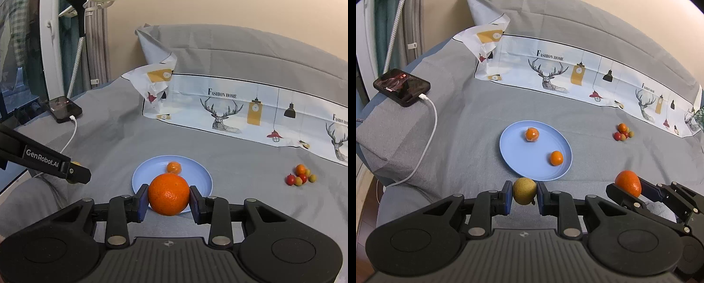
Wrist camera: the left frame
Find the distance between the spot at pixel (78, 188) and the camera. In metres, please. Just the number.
0.385
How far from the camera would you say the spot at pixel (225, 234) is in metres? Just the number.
0.060
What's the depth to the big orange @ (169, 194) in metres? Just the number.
0.120
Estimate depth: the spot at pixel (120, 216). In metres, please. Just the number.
0.073
